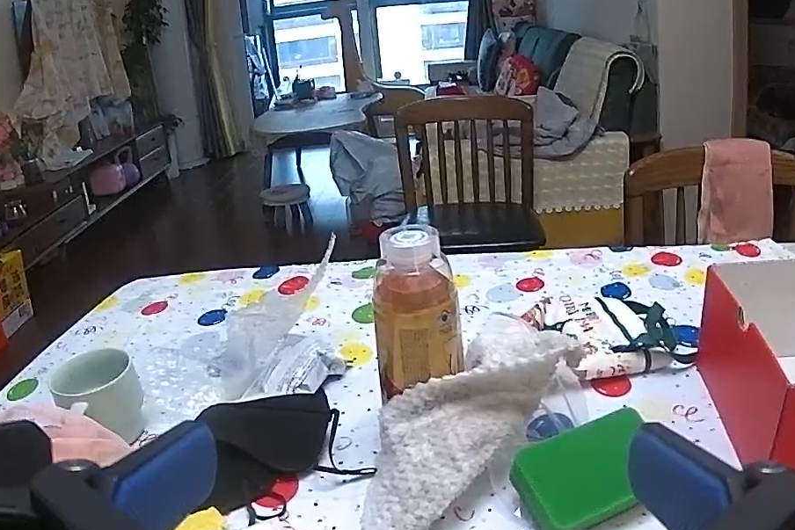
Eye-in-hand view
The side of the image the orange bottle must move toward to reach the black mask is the left.
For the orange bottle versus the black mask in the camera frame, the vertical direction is up.
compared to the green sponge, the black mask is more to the left in this shot.
